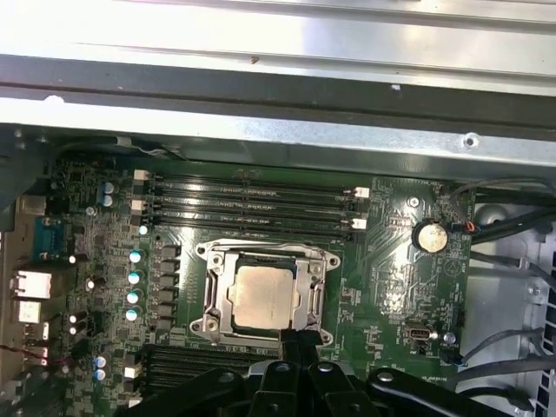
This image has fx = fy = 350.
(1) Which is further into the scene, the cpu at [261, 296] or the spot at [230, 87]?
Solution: The cpu at [261, 296].
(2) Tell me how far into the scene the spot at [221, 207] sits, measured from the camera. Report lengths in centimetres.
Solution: 24.7 centimetres.
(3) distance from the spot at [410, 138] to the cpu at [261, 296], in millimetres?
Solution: 173 millimetres.
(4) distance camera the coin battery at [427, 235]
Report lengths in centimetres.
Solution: 24.0 centimetres.
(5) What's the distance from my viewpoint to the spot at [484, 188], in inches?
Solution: 10.2 inches.
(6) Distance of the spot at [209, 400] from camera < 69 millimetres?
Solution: No.
